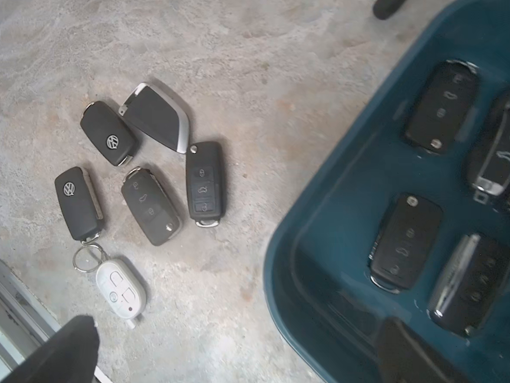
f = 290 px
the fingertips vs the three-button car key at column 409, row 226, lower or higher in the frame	lower
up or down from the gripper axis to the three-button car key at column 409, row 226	down
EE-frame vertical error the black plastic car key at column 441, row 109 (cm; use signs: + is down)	-2.2
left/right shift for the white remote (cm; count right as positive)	-10.9
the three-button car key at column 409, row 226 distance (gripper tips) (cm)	17.3
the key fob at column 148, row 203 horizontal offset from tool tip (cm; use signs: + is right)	-8.0
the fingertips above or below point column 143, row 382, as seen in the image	above
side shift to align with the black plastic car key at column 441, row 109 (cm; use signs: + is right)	15.1
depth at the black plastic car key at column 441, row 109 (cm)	21.6
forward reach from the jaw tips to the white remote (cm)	12.8
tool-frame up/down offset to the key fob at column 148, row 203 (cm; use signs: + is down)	6.4
